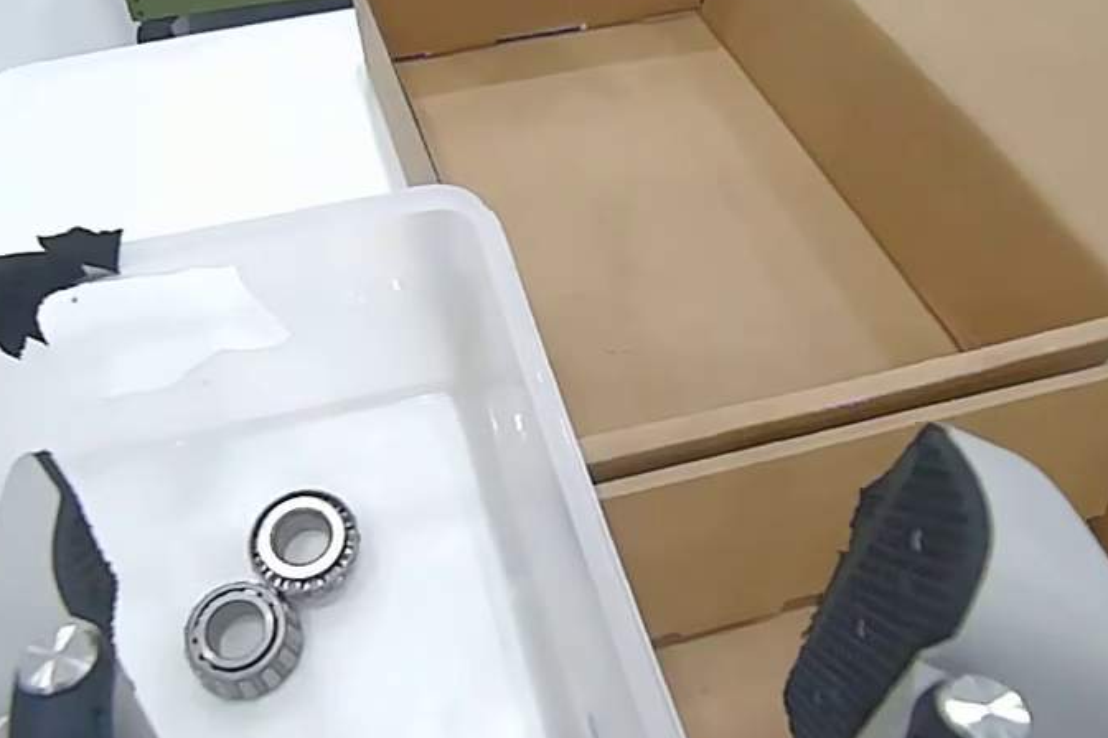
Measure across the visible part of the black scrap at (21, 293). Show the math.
Actual span ≈ 2.9 cm
Endpoints: (10, 254), (35, 341)
Apparent span = √((35 - 10)² + (341 - 254)²) = 91 px
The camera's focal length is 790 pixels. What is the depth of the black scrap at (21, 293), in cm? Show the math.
Distance from the camera = focal length · actual span / apparent span = 790 · 2.9 / 91 = 25.2 cm
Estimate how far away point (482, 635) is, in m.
0.270
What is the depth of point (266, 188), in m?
0.392
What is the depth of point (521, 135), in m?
0.400
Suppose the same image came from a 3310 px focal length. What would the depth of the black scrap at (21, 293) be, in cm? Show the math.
Distance from the camera = focal length · actual span / apparent span = 3310 · 2.9 / 91 = 105.5 cm
